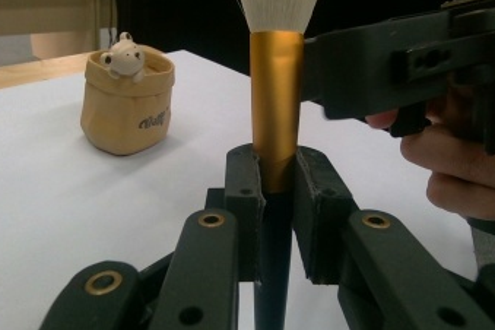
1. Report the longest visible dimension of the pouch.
10.1 centimetres
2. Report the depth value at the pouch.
27.0 centimetres
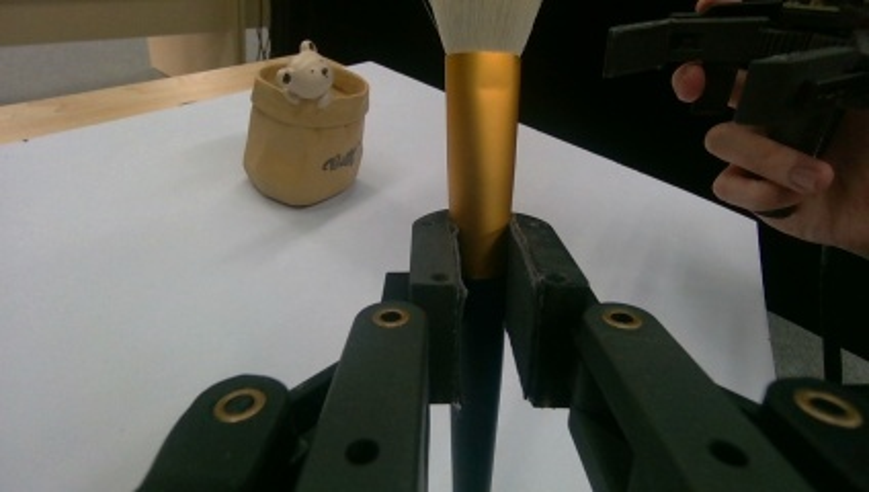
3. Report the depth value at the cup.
28.4 centimetres
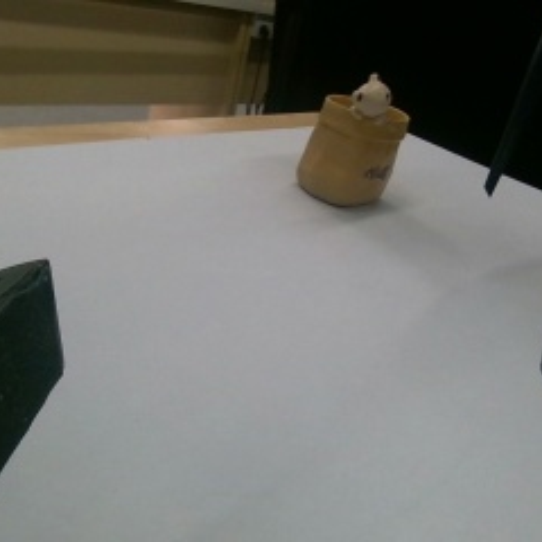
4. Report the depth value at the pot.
39.7 centimetres
